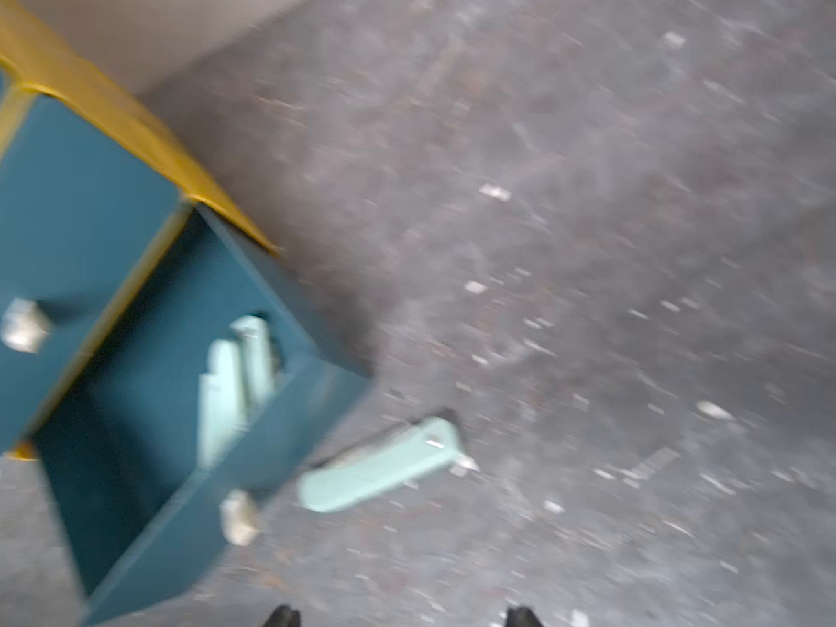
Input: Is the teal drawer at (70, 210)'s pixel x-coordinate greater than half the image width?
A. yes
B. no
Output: B
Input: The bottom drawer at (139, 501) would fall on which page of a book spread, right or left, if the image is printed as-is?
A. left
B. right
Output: A
